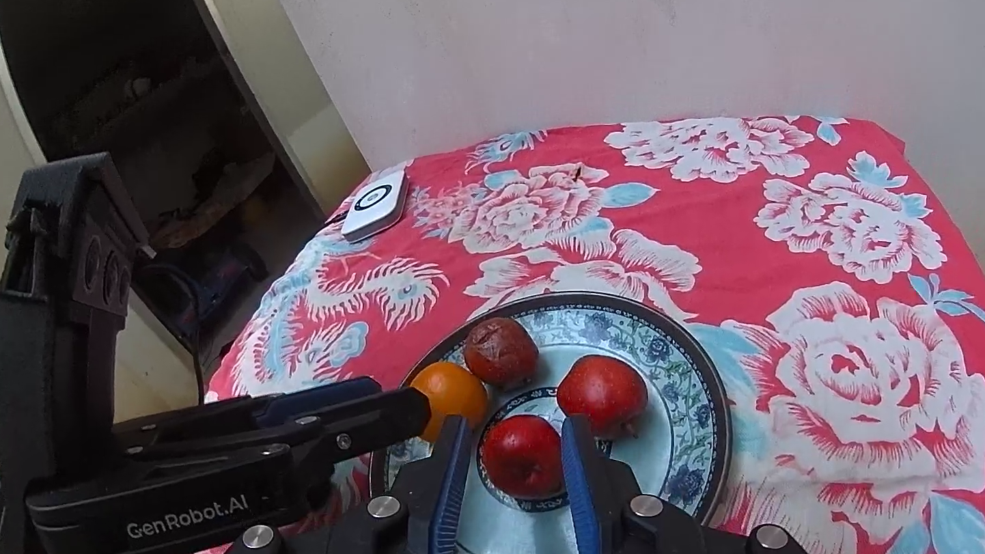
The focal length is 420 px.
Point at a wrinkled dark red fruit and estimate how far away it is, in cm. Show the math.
Location: (501, 349)
Opposite edges: (474, 326), (528, 381)
Size in pixels = sqrt((528 - 474)^2 + (381 - 326)^2) = 77 px
Physical size ≈ 3.3 cm
Distance = focal length * physical size / size in pixels = 420 * 3.3 / 77 = 18.0 cm
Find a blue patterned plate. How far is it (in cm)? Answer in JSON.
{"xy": [695, 462], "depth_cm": 13.4}
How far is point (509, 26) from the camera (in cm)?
31.1
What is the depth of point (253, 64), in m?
1.029
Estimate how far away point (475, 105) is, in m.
0.382
